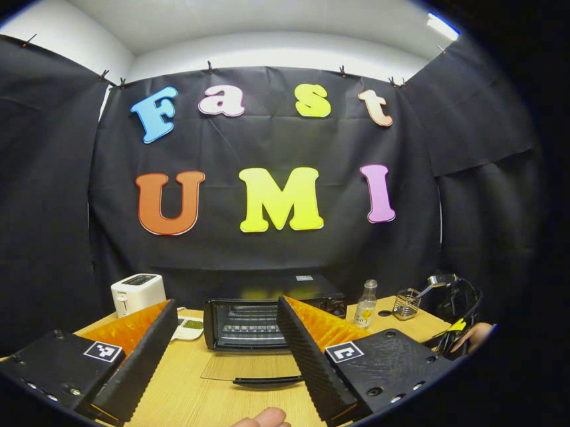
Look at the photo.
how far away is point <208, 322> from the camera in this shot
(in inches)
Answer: Point <208, 322> sits 16.1 inches from the camera.
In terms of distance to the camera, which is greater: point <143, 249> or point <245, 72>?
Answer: For point <143, 249> versus point <245, 72>, the deeper object is point <245, 72>.
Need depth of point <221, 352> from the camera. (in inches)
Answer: Relative to the camera, point <221, 352> sits at a depth of 16.6 inches.
